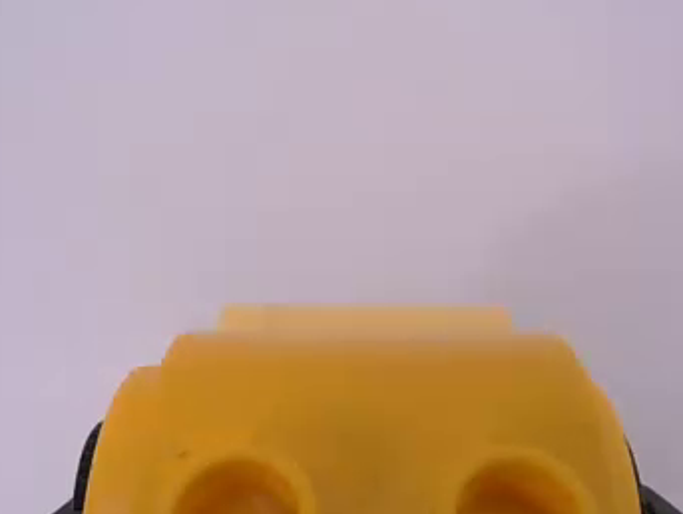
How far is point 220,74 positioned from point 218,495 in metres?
0.15

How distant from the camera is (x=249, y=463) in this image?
0.07 m

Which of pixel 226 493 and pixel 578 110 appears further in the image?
pixel 578 110

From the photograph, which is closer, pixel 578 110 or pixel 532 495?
pixel 532 495

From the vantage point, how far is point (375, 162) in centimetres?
19.9

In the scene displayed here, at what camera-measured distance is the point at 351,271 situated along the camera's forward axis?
7.48 inches

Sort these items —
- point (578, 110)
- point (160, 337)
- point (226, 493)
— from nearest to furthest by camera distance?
1. point (226, 493)
2. point (160, 337)
3. point (578, 110)

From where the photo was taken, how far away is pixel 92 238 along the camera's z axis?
186 millimetres

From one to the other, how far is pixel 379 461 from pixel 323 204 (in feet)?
0.42

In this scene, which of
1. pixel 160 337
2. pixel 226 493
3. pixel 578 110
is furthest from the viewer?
pixel 578 110

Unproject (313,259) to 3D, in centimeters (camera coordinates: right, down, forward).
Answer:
(-0.7, 0.1, 19.0)

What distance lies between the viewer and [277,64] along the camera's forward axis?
204 millimetres

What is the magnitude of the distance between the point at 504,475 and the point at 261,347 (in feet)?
0.09

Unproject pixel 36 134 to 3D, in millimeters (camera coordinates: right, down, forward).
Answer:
(-74, -30, 191)

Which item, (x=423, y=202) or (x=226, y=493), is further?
(x=423, y=202)

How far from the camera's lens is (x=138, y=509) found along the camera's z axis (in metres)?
0.07

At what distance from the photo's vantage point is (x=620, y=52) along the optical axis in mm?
217

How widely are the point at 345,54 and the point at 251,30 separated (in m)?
0.03

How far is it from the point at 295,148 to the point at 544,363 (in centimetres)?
13.0

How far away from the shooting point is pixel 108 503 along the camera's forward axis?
2.81 inches

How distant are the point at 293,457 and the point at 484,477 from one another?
0.02 m

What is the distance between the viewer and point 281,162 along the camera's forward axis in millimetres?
196

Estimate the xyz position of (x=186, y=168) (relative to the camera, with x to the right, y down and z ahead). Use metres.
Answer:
(-0.038, -0.022, 0.193)
